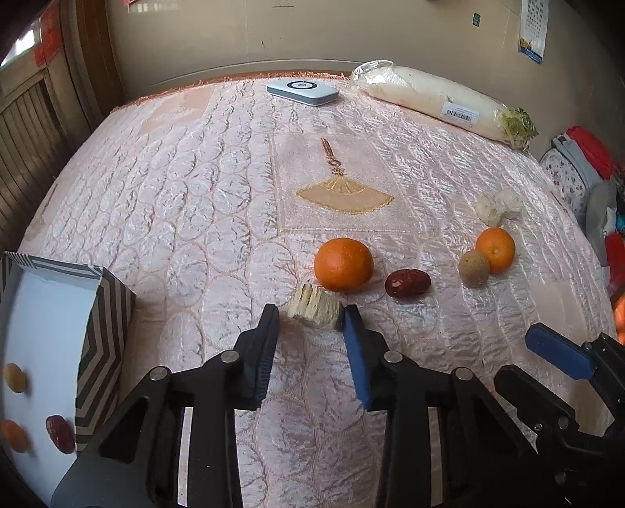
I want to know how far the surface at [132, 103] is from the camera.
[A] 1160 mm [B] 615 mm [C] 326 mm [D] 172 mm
C
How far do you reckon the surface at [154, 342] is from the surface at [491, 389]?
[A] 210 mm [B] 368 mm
A
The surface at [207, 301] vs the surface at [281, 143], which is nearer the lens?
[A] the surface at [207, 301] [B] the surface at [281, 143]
A
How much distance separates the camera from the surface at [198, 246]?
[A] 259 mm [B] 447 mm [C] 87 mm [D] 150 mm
D
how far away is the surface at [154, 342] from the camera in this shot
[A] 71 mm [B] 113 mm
B
